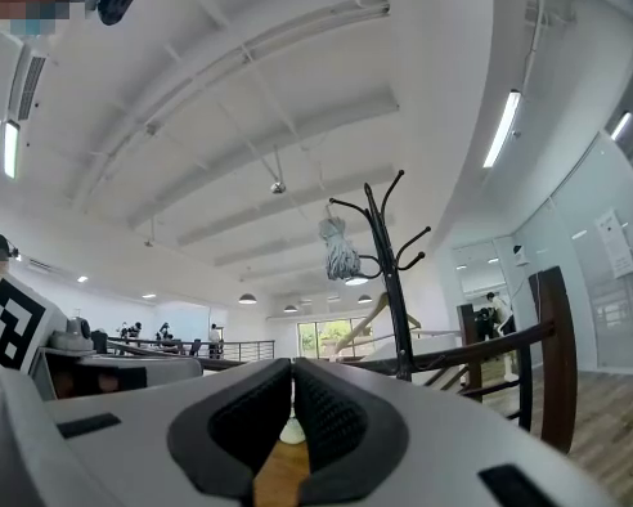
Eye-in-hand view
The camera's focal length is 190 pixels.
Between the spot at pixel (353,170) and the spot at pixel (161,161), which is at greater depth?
the spot at pixel (353,170)
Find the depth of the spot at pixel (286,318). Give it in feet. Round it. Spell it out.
twenty-one feet
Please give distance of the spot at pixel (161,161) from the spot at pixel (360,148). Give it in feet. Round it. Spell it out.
ten feet
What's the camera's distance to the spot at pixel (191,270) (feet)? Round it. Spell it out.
seventeen feet
